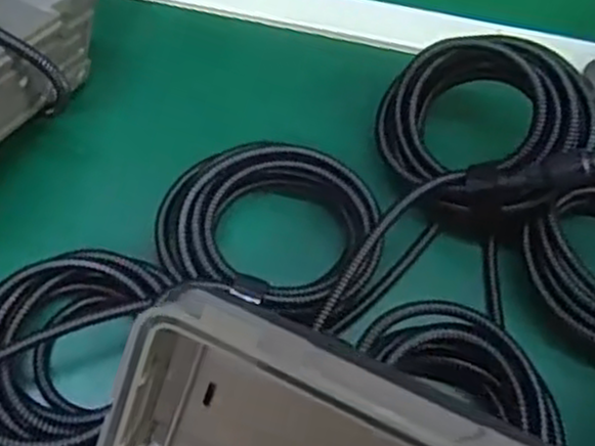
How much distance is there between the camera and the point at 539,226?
1.536 feet

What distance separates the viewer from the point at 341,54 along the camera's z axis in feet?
1.88

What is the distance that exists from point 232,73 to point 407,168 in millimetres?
153

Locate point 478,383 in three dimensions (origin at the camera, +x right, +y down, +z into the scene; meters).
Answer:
(0.093, 0.082, 0.426)

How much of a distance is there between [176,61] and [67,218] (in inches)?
5.27

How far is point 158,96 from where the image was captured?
545 millimetres

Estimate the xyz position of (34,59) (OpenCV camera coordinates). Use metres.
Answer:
(-0.148, -0.092, 0.422)

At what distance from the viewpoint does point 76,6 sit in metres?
0.45

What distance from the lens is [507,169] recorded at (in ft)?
1.50

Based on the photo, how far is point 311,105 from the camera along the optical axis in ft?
1.90

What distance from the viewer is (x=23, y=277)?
1.378 ft

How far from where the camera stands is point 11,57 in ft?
1.34

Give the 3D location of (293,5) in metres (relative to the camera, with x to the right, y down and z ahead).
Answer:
(-0.004, -0.168, 0.589)

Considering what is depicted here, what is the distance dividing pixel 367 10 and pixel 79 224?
27.4 centimetres

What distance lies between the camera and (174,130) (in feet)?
1.82
